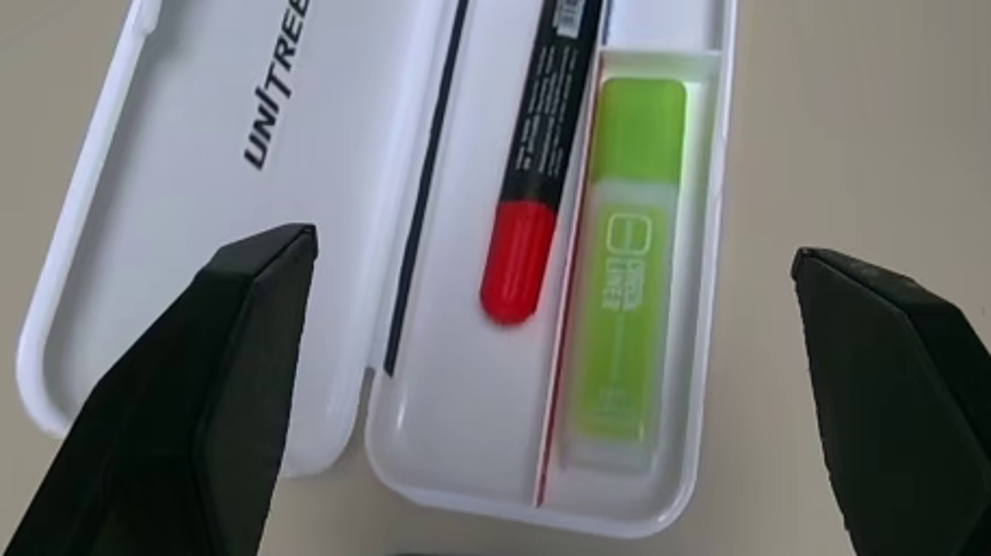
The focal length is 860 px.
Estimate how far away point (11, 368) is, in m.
0.27
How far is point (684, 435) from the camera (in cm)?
22.3
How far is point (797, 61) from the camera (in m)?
0.26
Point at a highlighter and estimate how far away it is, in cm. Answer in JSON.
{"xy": [630, 267], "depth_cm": 23.3}
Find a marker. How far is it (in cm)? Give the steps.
Pixel: (542, 124)
Endpoints: (516, 126), (575, 139)
Size in pixels = √((575 − 516)² + (139 − 126)²) = 60 px
Actual size ≈ 1.8 cm
Depth = focal length × actual size ÷ size in pixels = 860 × 1.8 ÷ 60 = 25.8 cm
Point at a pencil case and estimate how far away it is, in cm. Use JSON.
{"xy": [195, 148], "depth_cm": 20.5}
